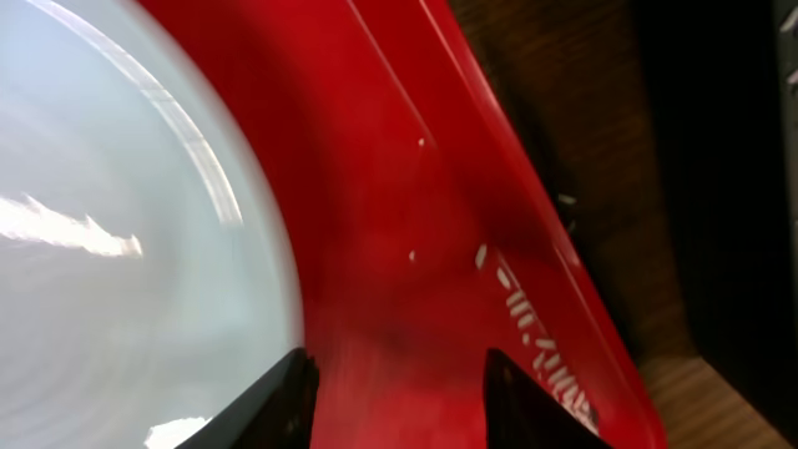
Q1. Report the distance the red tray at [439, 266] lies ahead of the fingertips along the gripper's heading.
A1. 3.0 cm.

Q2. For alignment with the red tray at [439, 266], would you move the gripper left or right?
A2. Right.

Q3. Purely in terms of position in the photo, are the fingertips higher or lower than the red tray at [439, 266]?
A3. Lower.

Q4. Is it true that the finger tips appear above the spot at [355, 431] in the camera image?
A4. Yes.

